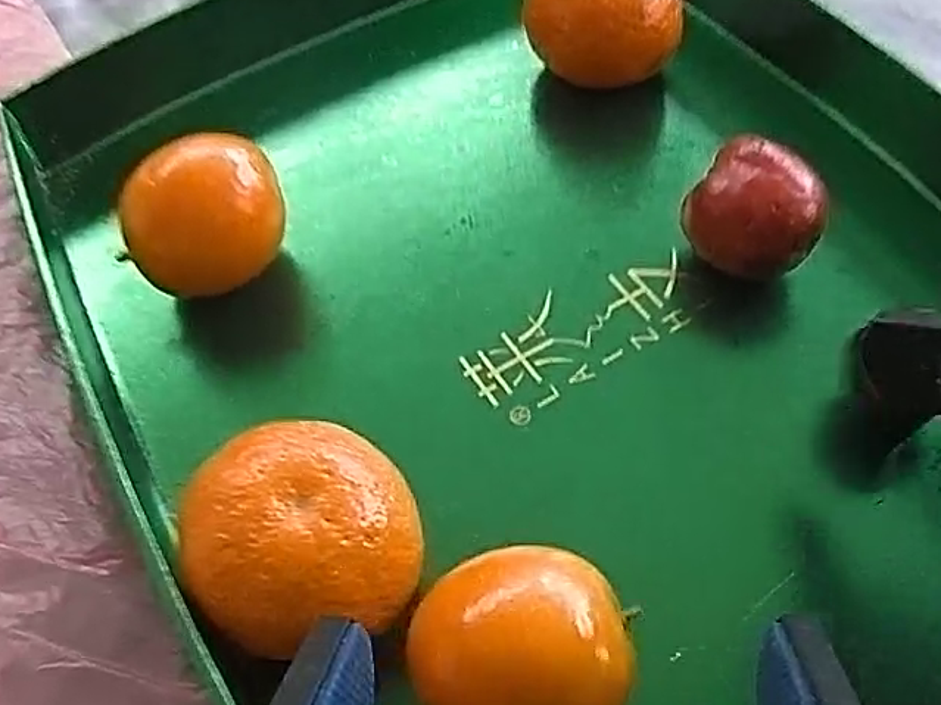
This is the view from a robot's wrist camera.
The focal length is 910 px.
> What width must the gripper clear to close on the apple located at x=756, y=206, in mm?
30 millimeters
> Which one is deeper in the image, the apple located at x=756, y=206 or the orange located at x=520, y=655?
the apple
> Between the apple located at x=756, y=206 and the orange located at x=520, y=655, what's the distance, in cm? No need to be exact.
11 centimeters
